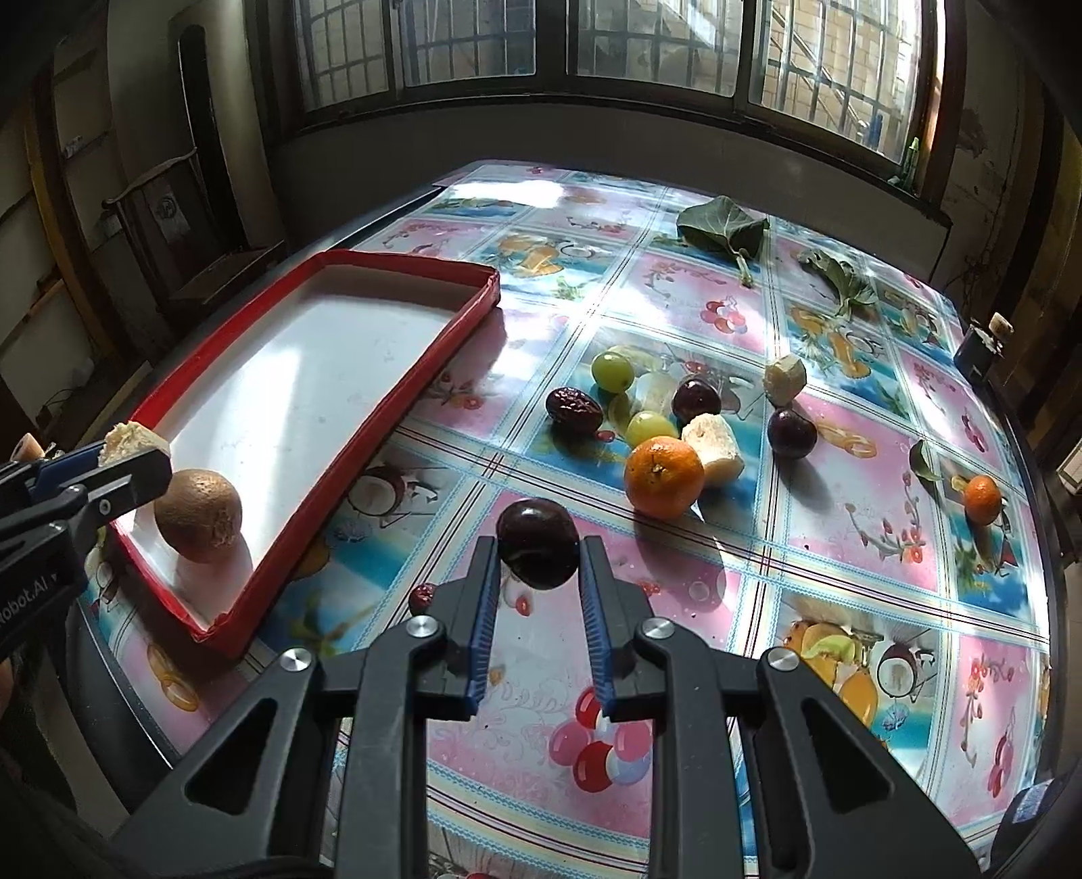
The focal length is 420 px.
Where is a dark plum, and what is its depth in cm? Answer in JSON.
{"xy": [539, 552], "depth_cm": 11.6}
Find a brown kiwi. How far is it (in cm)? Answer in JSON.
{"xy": [197, 514], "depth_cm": 14.3}
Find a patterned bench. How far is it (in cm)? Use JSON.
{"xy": [844, 554], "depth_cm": 17.2}
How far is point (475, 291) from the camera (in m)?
0.300
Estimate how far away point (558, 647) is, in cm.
15.3
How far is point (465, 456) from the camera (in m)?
0.215
